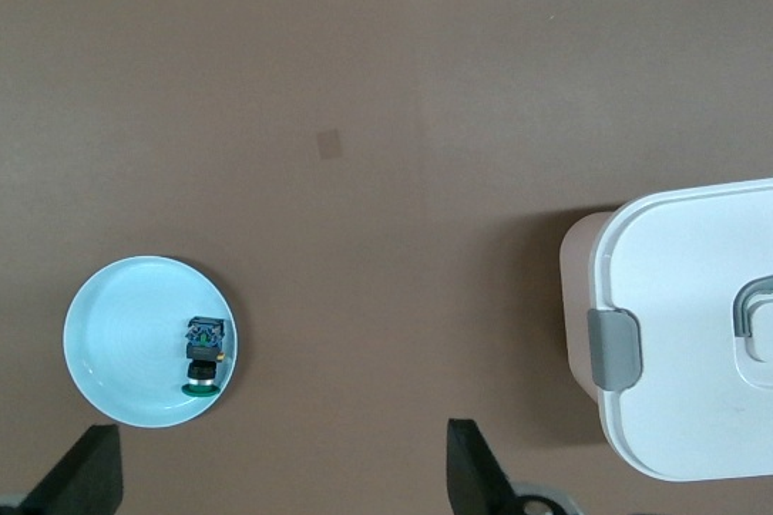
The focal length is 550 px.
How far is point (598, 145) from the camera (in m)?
0.57
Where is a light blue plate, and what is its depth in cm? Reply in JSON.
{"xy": [128, 315], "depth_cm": 59.4}
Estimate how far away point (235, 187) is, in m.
0.58
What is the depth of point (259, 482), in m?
0.60
